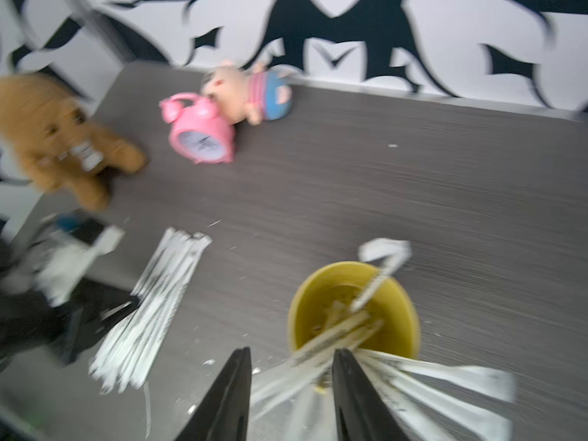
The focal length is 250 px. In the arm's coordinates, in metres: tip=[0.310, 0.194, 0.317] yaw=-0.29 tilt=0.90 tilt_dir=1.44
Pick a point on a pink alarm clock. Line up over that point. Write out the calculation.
Pink alarm clock: pixel (202, 135)
Going straight down, the gripper lands at: (336, 344)
Error right in the image ≈ -0.212 m
Error up in the image ≈ 0.308 m
Image right, in the arm's axes = (cos(yaw), sin(yaw)) = (cos(-0.29), sin(-0.29)) = (0.958, -0.286)
Image up, in the arm's axes = (-sin(yaw), cos(yaw)) = (0.286, 0.958)
Move = error right × image right + error up × image up = -0.212 × (0.958, -0.286) + 0.308 × (0.286, 0.958) = (-0.115, 0.356) m
New position = tip + move = (0.310, 0.194) + (-0.115, 0.356) = (0.195, 0.550) m
Distance to move = √((-0.115)² + 0.356²) = 0.374 m
Lined up before the move (within 0.02 m)? 0.374 ≥ 0.02, so no
